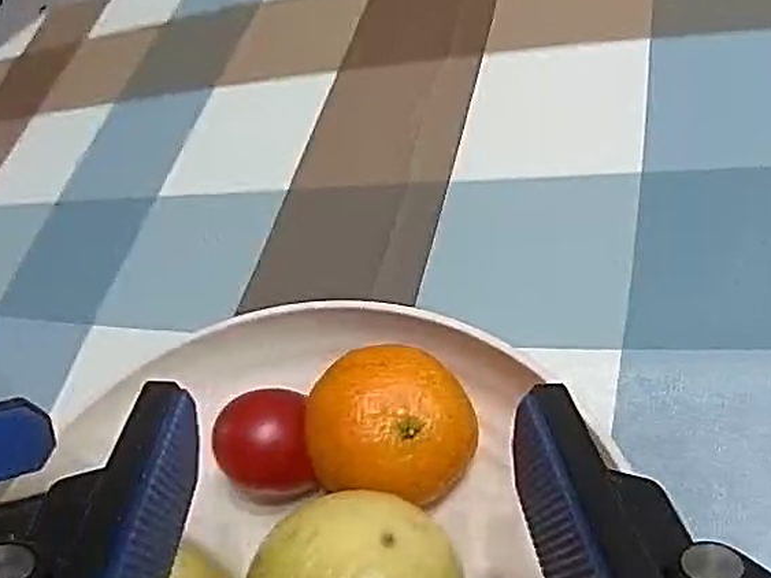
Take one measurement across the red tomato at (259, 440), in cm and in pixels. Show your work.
True span ≈ 2.7 cm
Edges: (253, 391), (267, 495)
Span in pixels = sqrt((267 - 253)^2 + (495 - 391)^2) = 105 px
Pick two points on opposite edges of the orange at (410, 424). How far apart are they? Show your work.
True span ≈ 4.1 cm
Edges: (306, 407), (476, 436)
Span in pixels = sqrt((476 - 306)^2 + (436 - 407)^2) = 172 px
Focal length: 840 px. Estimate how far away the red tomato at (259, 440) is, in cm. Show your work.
Distance from the camera = focal length * true span / span in pixels = 840 * 2.7 / 105 = 21.6 cm
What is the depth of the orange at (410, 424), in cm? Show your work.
Distance from the camera = focal length * true span / span in pixels = 840 * 4.1 / 172 = 20.0 cm
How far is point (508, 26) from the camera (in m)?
0.327
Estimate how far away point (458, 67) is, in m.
0.322
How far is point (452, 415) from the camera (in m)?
0.191
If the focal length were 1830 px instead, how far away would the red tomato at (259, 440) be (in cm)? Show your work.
Distance from the camera = focal length * true span / span in pixels = 1830 * 2.7 / 105 = 47.1 cm
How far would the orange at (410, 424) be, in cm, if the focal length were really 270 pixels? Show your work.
Distance from the camera = focal length * true span / span in pixels = 270 * 4.1 / 172 = 6.4 cm
